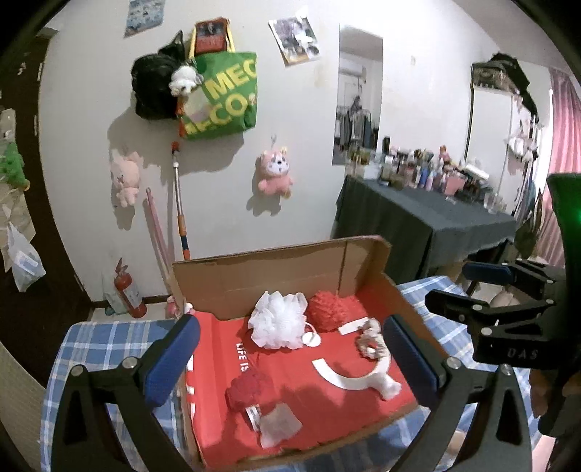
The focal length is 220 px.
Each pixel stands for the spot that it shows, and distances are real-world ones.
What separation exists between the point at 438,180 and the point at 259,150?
1.093m

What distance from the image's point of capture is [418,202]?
3.043 feet

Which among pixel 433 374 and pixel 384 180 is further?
pixel 384 180

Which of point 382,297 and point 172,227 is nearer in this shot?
point 382,297

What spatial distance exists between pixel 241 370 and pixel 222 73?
0.941m

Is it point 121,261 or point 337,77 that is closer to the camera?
point 337,77

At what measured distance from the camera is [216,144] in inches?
37.23

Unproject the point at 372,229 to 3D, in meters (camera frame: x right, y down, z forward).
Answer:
(0.404, -0.113, 1.048)

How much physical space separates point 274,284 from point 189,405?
236 mm

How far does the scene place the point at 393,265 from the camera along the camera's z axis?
36.44 inches

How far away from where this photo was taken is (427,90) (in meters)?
1.005

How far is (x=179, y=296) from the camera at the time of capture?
1.007 ft

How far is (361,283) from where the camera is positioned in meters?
0.442

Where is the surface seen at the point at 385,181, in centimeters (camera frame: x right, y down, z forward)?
(52.1, -38.8, 110.6)

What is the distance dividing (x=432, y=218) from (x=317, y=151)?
2.228 ft

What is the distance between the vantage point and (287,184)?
3.555ft

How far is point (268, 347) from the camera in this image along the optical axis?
31.8 centimetres

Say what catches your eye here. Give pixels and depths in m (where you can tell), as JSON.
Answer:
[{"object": "white mesh pouf", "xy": [277, 320]}, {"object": "dark red fuzzy ball", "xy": [246, 390], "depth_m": 0.249}, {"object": "red fire extinguisher", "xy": [126, 291], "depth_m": 1.068}, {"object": "pale cloth scrap", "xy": [281, 427], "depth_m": 0.219}, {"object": "red floor", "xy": [296, 381], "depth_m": 0.292}, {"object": "green bag", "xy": [219, 98], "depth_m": 0.672}]
